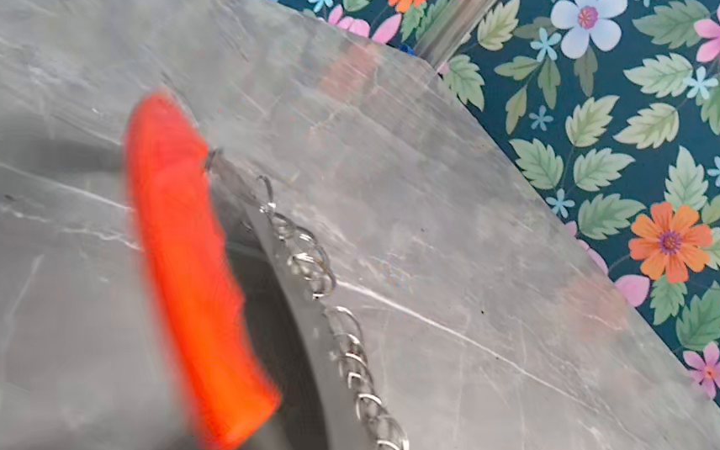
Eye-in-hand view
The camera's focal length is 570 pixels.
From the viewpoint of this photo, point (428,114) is 544 mm away.
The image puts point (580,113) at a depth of 663 mm.
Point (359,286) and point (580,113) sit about 497 mm from each other.
